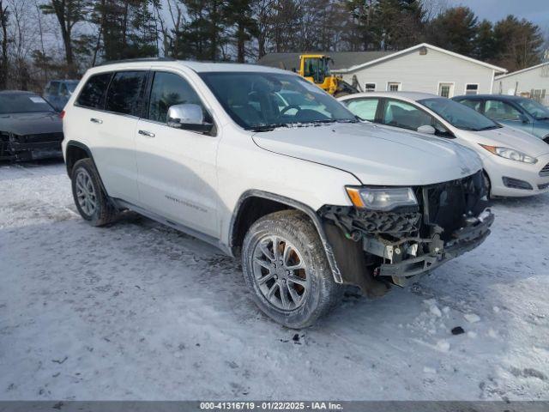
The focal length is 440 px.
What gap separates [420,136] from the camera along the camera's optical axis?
12.8 feet

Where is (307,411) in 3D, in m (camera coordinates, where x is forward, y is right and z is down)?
(2.54, 0.19, 1.20)

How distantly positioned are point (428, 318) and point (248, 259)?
5.00 ft

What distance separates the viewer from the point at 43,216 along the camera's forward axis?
5.93 metres

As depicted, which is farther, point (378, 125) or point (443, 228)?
point (378, 125)

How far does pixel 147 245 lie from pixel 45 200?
283cm

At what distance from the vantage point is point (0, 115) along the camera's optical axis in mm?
9562

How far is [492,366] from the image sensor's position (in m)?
2.93

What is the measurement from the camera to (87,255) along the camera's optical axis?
4652mm

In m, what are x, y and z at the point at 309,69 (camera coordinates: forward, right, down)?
(24.08, 1.92, -7.51)

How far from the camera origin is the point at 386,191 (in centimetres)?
282

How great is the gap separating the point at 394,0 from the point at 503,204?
49183 mm

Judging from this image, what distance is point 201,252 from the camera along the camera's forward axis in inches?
186

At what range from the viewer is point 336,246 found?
2.87 metres

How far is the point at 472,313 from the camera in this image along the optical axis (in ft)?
11.7

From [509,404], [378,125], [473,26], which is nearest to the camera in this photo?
[509,404]

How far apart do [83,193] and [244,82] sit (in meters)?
2.83

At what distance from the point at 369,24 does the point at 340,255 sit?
53323 mm

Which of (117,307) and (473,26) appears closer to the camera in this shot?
(117,307)

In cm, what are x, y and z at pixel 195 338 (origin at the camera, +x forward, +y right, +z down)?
(318, -58, 97)

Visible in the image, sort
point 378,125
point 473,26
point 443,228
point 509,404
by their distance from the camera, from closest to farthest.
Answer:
point 509,404, point 443,228, point 378,125, point 473,26

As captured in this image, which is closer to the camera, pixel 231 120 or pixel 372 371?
pixel 372 371

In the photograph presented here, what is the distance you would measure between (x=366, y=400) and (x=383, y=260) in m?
0.88
